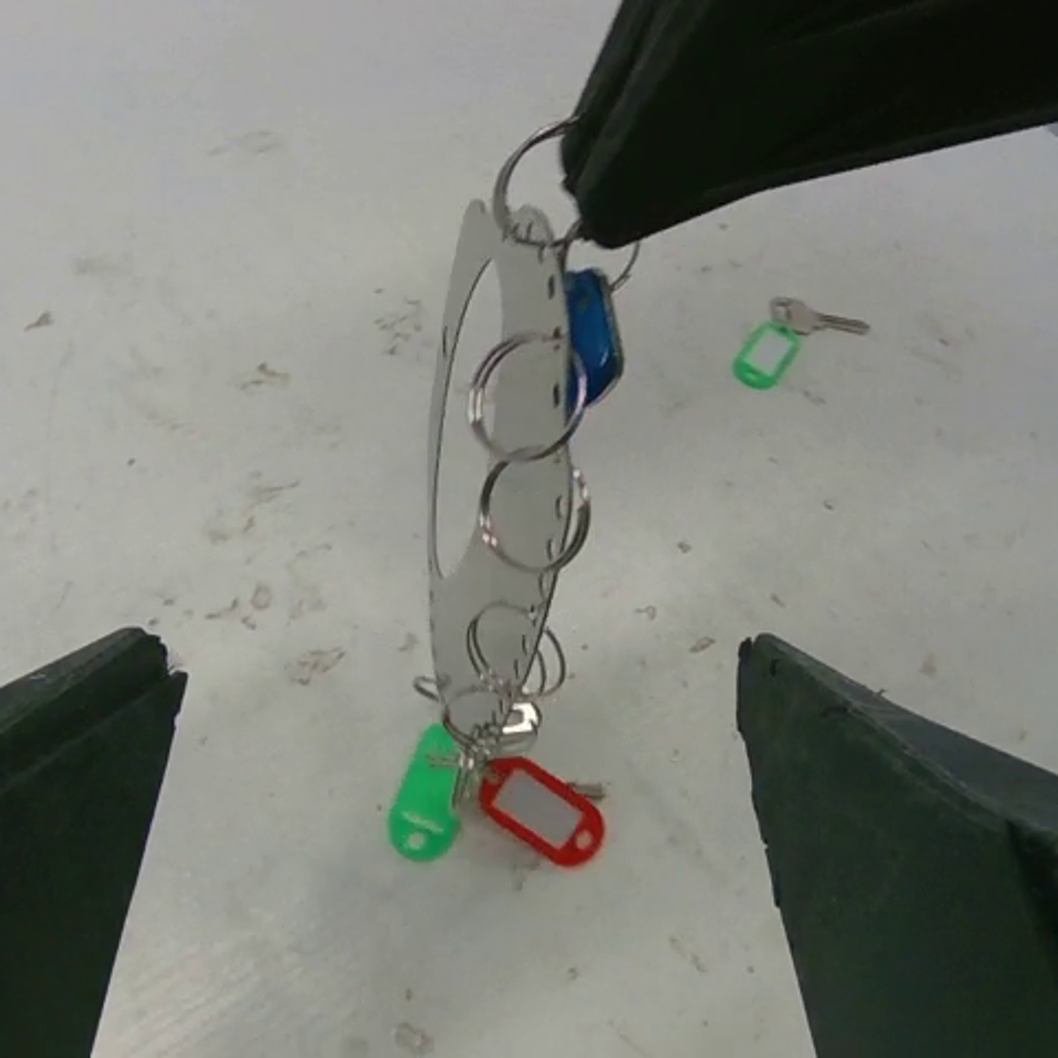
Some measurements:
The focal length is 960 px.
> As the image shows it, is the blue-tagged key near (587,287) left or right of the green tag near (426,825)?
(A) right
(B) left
A
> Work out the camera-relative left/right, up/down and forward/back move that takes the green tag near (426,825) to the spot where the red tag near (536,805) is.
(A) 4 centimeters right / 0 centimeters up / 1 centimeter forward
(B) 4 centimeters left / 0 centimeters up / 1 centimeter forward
A
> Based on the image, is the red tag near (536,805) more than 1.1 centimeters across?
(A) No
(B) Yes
B
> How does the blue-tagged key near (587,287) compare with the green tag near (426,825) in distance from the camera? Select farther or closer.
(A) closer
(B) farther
A
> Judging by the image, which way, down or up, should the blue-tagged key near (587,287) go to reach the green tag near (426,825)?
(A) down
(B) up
A
